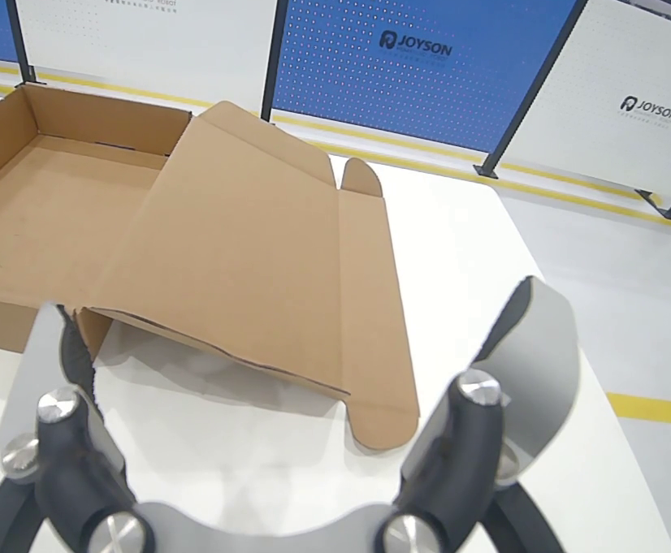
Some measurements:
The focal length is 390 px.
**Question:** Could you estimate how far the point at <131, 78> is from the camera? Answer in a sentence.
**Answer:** The point at <131, 78> appears at a camera distance of 2202 millimetres.

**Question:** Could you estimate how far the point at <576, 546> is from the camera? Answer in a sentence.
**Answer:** The point at <576, 546> appears at a camera distance of 289 millimetres.

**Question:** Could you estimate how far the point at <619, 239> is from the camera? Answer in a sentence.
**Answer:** The point at <619, 239> appears at a camera distance of 2473 millimetres.

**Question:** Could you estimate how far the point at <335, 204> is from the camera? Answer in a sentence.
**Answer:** The point at <335, 204> appears at a camera distance of 494 millimetres.

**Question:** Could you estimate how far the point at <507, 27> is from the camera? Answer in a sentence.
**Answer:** The point at <507, 27> appears at a camera distance of 2155 millimetres.

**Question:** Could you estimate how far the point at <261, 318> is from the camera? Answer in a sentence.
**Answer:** The point at <261, 318> appears at a camera distance of 299 millimetres.

